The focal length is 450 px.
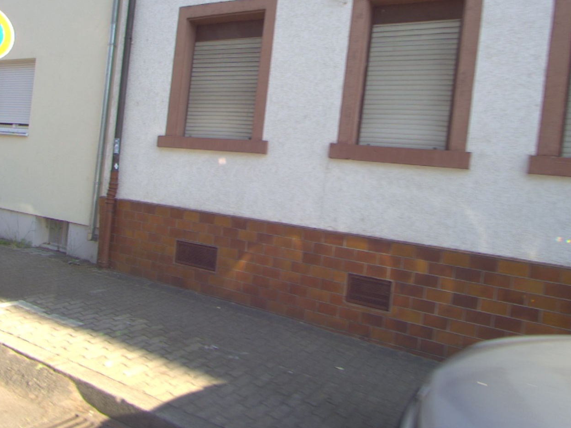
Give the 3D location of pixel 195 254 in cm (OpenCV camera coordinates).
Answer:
(-115, 49, 576)

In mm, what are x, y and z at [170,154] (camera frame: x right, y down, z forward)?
(-1558, -771, 6064)

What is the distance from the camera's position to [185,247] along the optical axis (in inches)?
231

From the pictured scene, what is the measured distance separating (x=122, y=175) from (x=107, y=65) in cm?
161

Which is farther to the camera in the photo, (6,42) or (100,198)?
(100,198)

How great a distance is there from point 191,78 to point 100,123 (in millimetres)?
1734

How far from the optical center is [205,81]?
6013mm

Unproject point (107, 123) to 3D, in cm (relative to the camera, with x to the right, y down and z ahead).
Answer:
(-267, -130, 670)

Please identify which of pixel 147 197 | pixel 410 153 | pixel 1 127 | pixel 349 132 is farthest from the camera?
pixel 1 127

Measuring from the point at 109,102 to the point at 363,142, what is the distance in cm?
402

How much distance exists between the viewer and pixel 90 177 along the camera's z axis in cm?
695

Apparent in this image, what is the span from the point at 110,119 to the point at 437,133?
182 inches

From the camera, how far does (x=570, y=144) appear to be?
4.05 m

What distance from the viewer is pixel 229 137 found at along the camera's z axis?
5.79 metres

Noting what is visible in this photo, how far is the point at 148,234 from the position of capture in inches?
240

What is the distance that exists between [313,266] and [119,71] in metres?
4.06

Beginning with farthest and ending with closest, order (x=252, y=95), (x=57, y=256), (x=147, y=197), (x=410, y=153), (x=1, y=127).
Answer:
(x=1, y=127)
(x=57, y=256)
(x=147, y=197)
(x=252, y=95)
(x=410, y=153)

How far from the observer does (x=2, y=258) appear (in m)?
6.59

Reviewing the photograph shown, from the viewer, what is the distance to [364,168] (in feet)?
15.7

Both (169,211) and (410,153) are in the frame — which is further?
(169,211)

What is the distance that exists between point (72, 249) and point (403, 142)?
531 centimetres

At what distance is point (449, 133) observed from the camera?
446cm

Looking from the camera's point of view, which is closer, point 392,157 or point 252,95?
point 392,157
